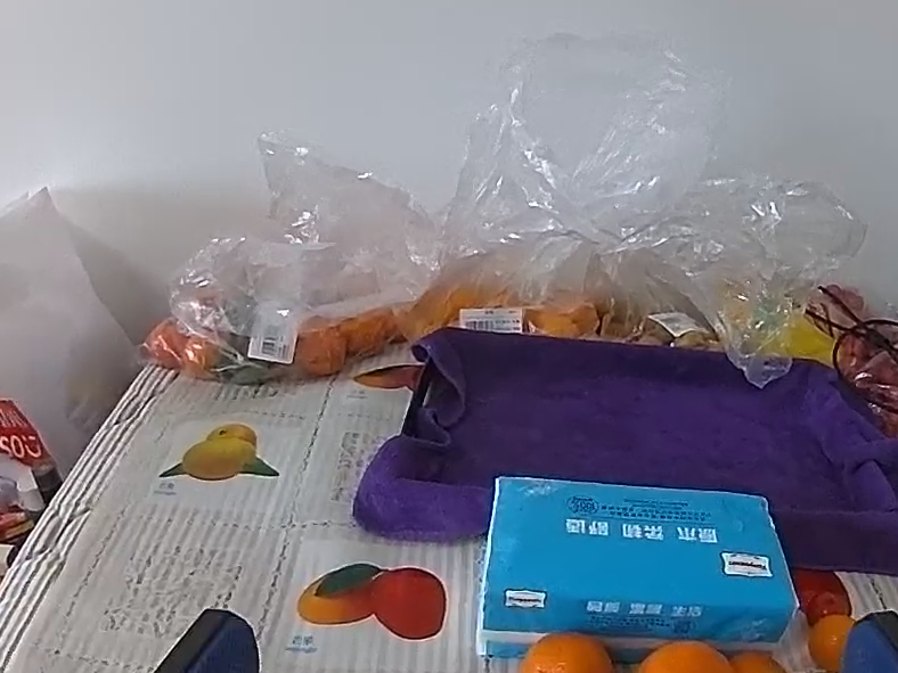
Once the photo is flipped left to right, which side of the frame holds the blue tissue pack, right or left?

left

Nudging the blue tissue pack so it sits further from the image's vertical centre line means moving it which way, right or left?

right

